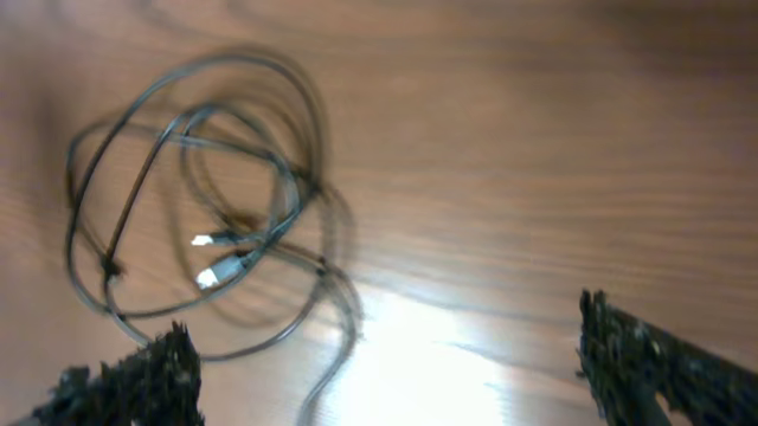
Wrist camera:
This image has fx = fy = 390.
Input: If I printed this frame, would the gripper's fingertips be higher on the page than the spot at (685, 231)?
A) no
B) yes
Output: A
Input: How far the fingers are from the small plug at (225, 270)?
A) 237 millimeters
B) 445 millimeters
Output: A
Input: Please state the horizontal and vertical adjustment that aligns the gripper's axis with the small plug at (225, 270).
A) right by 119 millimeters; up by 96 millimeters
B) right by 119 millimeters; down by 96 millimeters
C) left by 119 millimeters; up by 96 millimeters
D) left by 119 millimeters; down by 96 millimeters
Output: D
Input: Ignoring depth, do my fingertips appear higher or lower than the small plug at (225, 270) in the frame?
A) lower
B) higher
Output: A
